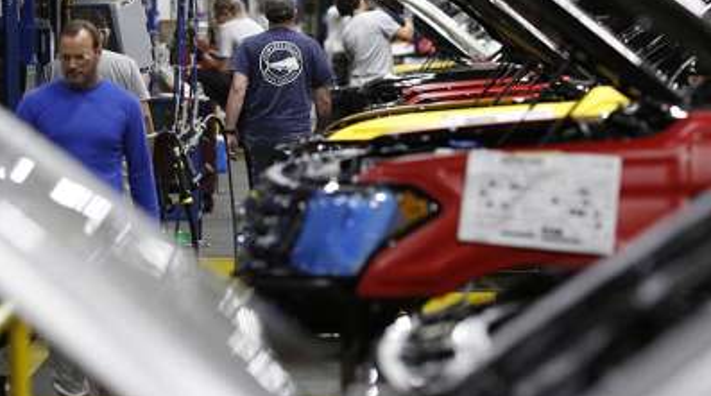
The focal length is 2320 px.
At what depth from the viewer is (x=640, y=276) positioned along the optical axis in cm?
460

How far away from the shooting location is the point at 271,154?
16.3 meters

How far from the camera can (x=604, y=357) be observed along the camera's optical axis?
4.21m

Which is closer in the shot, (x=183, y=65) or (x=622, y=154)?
(x=622, y=154)

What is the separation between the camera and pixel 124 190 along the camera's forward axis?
11261 millimetres

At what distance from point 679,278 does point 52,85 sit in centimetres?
688

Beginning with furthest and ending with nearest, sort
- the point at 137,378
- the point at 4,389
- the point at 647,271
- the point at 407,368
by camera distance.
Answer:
the point at 4,389, the point at 407,368, the point at 647,271, the point at 137,378

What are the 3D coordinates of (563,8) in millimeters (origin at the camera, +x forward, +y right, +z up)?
(9511, 850, 777)

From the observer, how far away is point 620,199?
8562 mm

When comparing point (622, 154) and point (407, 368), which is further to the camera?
point (622, 154)

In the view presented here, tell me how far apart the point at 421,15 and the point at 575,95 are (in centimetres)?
823

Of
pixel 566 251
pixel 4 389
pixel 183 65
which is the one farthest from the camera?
pixel 183 65

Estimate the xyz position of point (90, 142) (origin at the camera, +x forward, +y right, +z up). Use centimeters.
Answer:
(1083, -124, 26)

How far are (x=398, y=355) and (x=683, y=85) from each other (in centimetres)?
701

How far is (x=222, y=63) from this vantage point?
21976 millimetres

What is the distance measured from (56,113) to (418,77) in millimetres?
8297

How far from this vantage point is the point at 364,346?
8922mm

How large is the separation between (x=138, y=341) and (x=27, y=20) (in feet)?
39.8

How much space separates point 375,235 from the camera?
29.3 feet

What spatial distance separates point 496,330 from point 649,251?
190 cm

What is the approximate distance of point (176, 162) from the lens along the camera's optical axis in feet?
47.6

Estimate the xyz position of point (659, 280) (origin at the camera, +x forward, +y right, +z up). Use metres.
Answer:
(4.46, 0.58, -0.16)

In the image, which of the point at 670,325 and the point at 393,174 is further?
the point at 393,174
